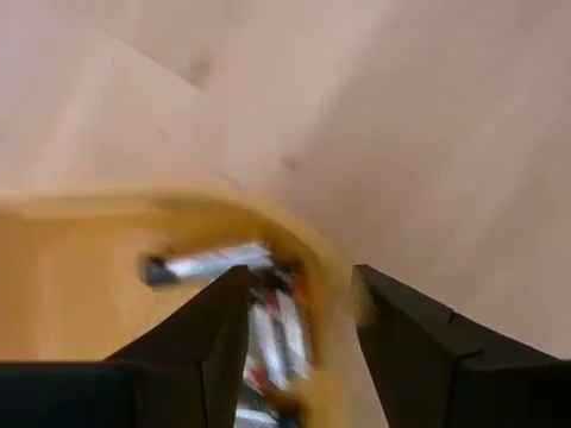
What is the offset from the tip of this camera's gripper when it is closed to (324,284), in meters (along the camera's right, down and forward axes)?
(0.010, 0.009, 0.049)

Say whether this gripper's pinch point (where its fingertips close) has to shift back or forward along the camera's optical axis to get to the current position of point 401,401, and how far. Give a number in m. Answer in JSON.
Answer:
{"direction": "back", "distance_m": 0.032}

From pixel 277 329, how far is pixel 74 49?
14.6 cm

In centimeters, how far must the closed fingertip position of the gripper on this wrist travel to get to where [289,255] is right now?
4.9

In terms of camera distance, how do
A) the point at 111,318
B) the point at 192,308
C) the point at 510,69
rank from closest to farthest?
the point at 192,308, the point at 510,69, the point at 111,318

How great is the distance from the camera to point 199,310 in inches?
2.96

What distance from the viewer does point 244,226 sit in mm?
160

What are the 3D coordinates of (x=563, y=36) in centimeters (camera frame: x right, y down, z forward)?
(10.2, -6.5, 14.5)

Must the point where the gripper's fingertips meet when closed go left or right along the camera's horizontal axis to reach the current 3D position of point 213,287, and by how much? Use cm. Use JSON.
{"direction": "left", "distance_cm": 2.2}

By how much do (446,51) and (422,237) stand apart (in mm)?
71

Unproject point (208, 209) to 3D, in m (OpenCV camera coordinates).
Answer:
(-0.032, -0.002, 0.161)

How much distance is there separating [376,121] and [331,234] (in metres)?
0.05

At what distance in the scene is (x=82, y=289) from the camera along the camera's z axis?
169mm

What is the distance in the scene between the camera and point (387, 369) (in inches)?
3.29

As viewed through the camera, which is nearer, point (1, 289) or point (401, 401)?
point (401, 401)

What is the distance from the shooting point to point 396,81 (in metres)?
0.15

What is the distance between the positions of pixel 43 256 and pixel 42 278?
1.1cm

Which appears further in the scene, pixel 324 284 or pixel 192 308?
pixel 324 284

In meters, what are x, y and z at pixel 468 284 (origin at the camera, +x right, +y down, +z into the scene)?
(0.072, 0.028, 0.154)

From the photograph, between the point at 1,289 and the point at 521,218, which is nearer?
the point at 521,218

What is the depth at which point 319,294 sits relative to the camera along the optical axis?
159 mm

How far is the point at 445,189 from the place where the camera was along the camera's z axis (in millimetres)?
152

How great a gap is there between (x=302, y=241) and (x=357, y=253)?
0.074ft

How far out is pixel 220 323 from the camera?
0.234ft

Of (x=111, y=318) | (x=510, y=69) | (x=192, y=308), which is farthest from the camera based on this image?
(x=111, y=318)

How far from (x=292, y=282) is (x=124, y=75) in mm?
111

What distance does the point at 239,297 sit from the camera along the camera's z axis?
0.09m
